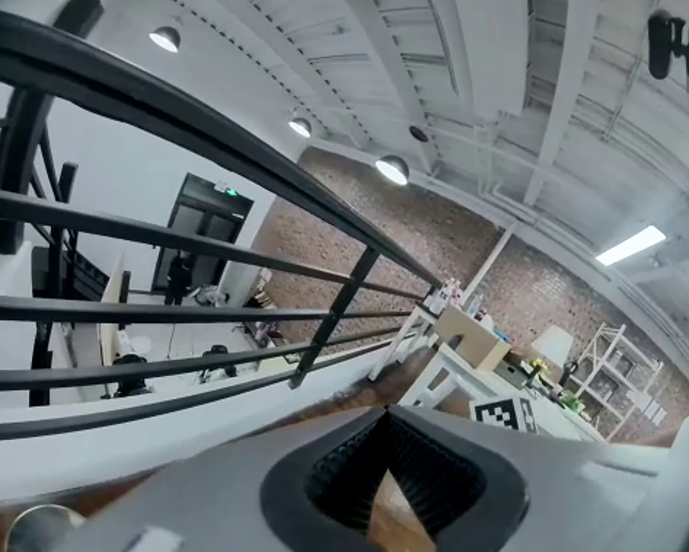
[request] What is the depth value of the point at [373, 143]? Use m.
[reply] 4.898 metres
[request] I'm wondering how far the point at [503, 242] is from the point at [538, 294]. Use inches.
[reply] 40.0 inches
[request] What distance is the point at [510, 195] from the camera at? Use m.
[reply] 2.983 metres
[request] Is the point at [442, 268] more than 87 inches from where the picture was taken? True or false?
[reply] true
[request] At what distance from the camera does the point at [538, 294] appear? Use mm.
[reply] 2646 millimetres
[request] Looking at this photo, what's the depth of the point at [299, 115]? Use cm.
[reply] 507.4 centimetres
